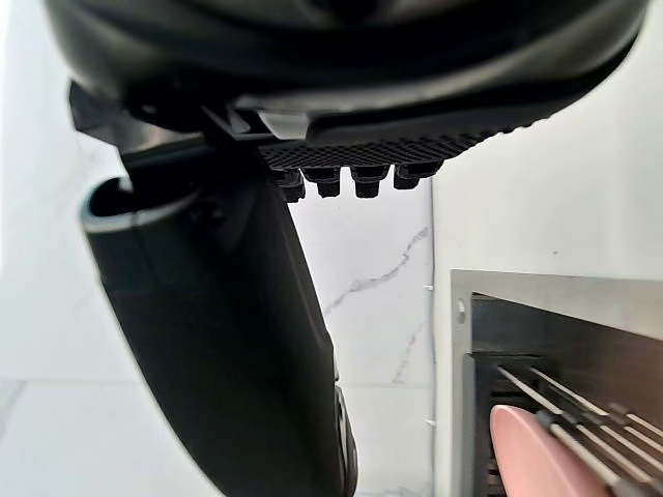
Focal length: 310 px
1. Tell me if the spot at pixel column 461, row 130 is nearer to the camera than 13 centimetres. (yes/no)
Yes.
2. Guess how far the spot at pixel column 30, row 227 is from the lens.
52.6 centimetres.
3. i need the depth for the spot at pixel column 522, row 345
29.3 centimetres.
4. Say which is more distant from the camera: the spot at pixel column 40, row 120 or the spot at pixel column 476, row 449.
The spot at pixel column 40, row 120.
